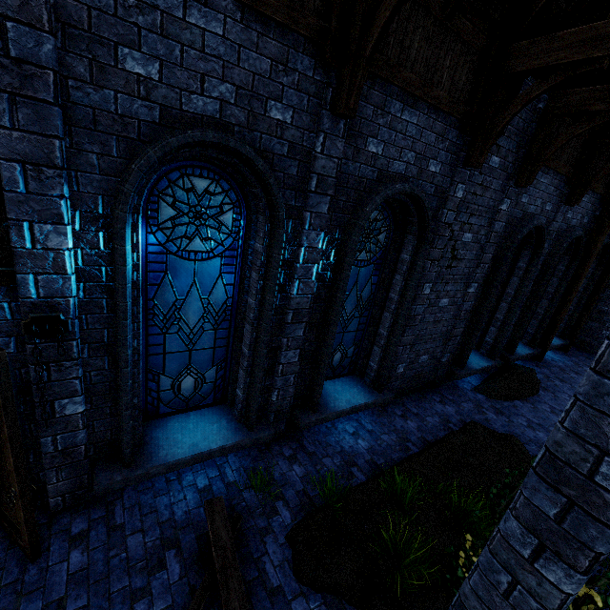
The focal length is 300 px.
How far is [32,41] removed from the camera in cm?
233

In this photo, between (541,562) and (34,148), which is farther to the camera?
(34,148)

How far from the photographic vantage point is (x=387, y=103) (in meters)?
4.24

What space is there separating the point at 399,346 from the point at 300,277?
3.29m

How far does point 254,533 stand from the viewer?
4082 millimetres

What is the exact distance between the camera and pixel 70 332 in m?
3.21

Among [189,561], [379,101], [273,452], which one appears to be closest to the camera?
[189,561]

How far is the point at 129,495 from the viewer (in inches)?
167

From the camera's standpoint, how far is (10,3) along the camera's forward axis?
7.23 ft

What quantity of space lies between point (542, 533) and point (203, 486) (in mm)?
4187

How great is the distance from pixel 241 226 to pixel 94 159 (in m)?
1.78

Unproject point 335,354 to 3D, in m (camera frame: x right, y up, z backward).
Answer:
(0.62, -1.02, -6.32)

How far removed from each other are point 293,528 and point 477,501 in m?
3.08

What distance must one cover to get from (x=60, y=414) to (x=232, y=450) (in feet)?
7.52

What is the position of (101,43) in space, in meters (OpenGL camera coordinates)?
(-1.71, 2.20, -2.57)

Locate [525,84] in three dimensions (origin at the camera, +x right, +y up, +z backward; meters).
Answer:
(4.07, 4.07, -5.62)

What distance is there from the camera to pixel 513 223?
7328 mm

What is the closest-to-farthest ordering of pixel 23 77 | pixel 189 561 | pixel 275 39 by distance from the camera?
pixel 23 77 < pixel 275 39 < pixel 189 561

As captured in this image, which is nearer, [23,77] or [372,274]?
[23,77]

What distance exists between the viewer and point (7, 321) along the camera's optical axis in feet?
9.93

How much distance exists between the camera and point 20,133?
248 centimetres

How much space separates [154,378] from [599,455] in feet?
15.4

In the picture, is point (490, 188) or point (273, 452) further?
point (490, 188)
